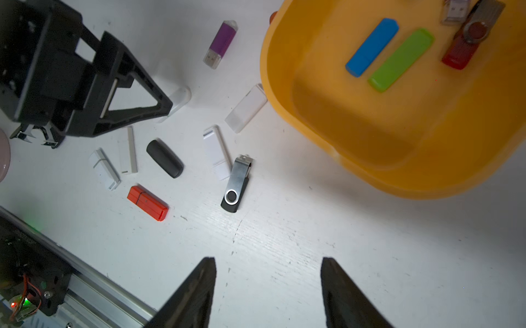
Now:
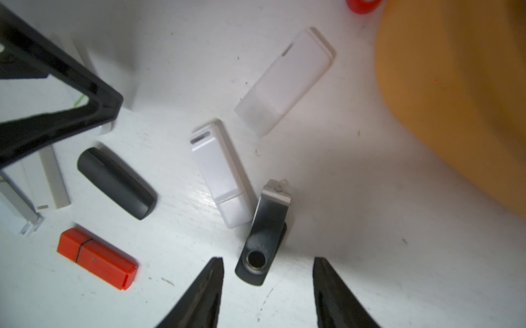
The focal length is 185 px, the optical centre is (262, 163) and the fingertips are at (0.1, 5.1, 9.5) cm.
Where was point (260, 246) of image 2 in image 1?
[233, 188]
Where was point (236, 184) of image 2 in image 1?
[224, 156]
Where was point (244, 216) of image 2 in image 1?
[226, 173]
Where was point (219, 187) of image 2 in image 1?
[215, 158]
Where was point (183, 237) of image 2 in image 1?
[195, 189]
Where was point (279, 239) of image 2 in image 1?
[243, 183]
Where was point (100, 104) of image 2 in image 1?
[162, 105]
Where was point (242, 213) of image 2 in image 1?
[225, 172]
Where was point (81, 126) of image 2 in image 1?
[152, 114]
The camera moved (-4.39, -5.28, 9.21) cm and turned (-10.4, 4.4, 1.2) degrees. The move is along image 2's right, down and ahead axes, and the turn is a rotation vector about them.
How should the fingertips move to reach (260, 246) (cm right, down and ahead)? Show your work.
In image 1: (233, 188)
Lens distortion: small
Corrected for the turn = (233, 188) rotated by (10.4, -4.4, -1.2) degrees = (219, 155)
Parallax in y = 155 - 246 = -91 px
Pixels from centre = 155 - 163 = -8 px
Depth = (focal length × move down - pixels from centre × move ahead) / parallax = (185 × (-5.28) - (-8) × 9.21) / (-91) = (-976.8 - (-73.68)) / (-91) = -903.12 / (-91) = 9.9 cm
Right of the camera ≈ -0.1 cm
Down from the camera ≈ 4.2 cm
Offset = (right, down, depth) - fingertips = (-0.1, 4.2, 9.9) - (0.1, 5.1, 9.5) = (-0.2, -0.9, 0.4) cm
Between the fingers? maybe
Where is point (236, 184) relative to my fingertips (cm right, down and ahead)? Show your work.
In image 1: (224, 156)
Lens distortion: small
Corrected for the turn = (224, 156) rotated by (10.4, -4.4, -1.2) degrees = (207, 122)
Parallax in y = 122 - 184 = -62 px
Pixels from centre = 122 - 163 = -41 px
Depth = (focal length × move down - pixels from centre × move ahead) / parallax = (185 × (-5.28) - (-41) × 9.21) / (-62) = (-976.8 - (-377.61)) / (-62) = -599.19 / (-62) = 9.7 cm
Right of the camera = (x - centre x) × depth / focal length = (236 - 262) × 9.7 / 185 = -1.4 cm
Down from the camera = (y - centre y) × depth / focal length = (184 - 163) × 9.7 / 185 = 1.1 cm
Offset = (right, down, depth) - fingertips = (-1.4, 1.1, 9.7) - (0.1, 5.1, 9.5) = (-1.5, -4.0, 0.2) cm
Between the fingers? no
